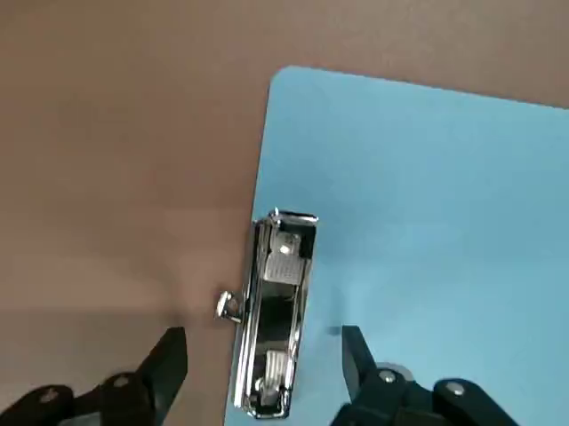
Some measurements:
Find the distance between point (377, 209) and the camera. Measure in centimeters. A rough figure will do. Close to 16 centimeters.
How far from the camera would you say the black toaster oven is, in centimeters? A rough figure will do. I can't answer that: there isn't a black toaster oven in the photo.
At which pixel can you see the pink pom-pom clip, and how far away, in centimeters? I don't see the pink pom-pom clip anywhere in the frame.
